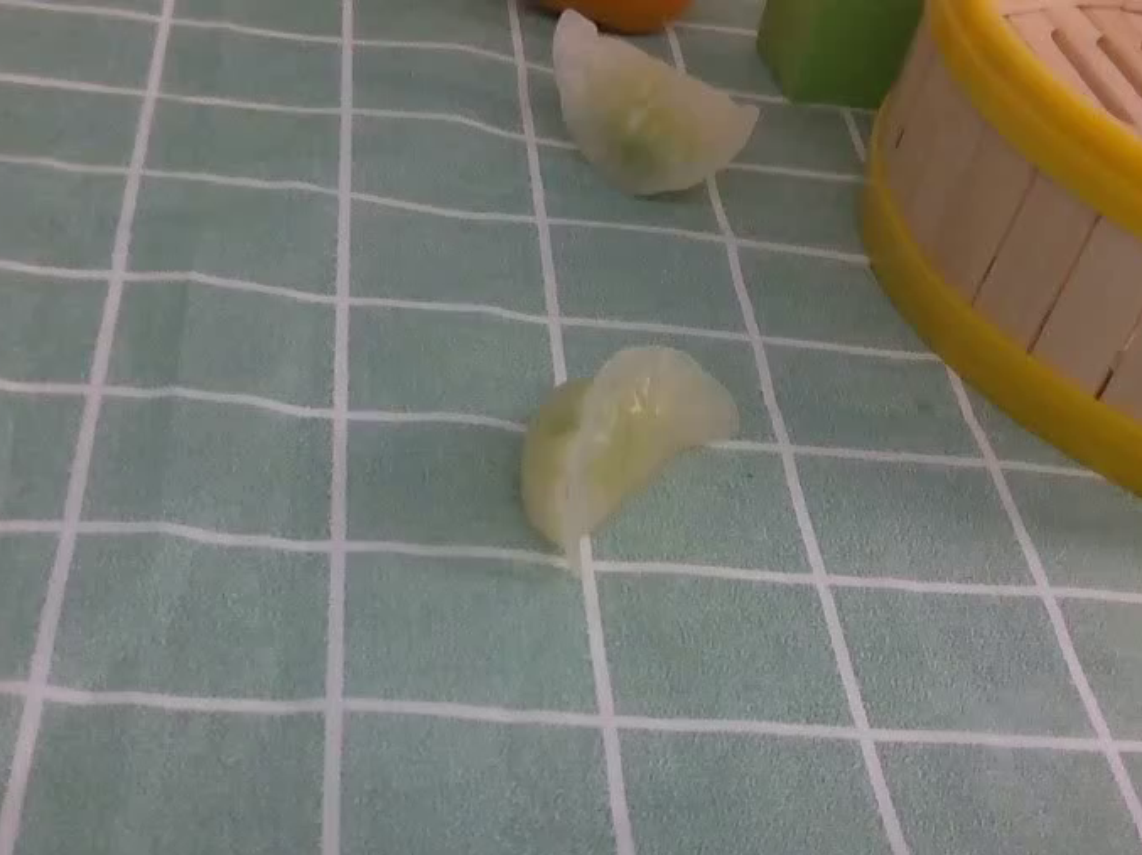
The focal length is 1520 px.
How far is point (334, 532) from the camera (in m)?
0.290
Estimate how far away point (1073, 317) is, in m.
0.338
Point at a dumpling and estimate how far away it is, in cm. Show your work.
Pixel: (655, 123)
Opposite edges: (557, 78), (721, 166)
Size in pixels = √((721 − 557)² + (166 − 78)²) = 186 px
Actual size ≈ 5.2 cm
Distance = focal length × actual size ÷ size in pixels = 1520 × 5.2 ÷ 186 = 42.5 cm
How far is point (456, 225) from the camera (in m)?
0.372
